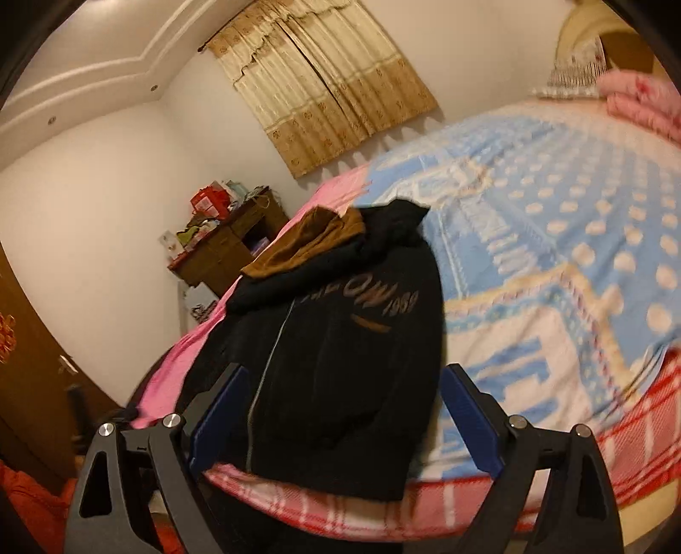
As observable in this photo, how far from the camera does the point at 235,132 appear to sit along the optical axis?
7.031 feet

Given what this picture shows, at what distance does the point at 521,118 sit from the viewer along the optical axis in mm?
707

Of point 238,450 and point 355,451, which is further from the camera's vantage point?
point 238,450

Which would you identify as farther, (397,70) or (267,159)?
(267,159)

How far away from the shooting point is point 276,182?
8.046 feet

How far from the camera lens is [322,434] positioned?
0.220 metres

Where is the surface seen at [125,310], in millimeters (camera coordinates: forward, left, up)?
(1428, 1626, -141)

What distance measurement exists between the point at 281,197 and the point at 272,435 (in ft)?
8.647

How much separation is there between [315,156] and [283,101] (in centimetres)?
62.8

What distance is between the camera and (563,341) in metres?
0.151

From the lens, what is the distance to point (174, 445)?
54 mm

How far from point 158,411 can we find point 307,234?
526 mm

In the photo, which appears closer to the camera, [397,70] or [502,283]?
[502,283]

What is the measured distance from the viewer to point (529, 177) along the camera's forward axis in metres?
0.371

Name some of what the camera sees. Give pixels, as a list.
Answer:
- red checked cover (426, 511)
- blue dotted sheet (574, 213)

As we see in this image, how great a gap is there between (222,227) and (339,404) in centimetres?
196.0

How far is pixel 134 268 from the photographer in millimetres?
1567

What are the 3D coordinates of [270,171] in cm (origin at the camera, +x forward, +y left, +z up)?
(238.1, 75.0, 121.6)
